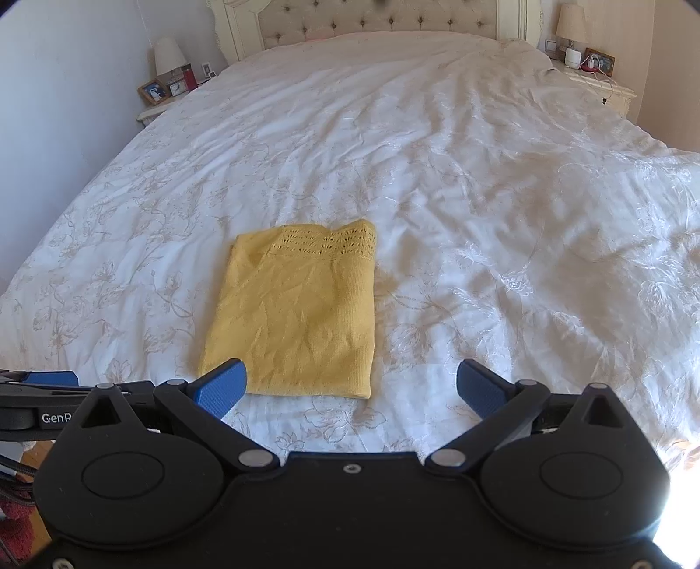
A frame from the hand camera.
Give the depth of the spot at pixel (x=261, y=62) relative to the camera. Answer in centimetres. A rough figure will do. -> 122 centimetres.
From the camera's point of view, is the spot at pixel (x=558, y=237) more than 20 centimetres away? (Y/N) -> Y.
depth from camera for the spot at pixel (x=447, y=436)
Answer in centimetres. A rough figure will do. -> 28 centimetres.
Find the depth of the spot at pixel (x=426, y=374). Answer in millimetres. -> 317 millimetres.
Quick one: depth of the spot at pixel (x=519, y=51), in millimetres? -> 1005 millimetres.
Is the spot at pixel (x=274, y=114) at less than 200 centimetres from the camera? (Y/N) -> Y.
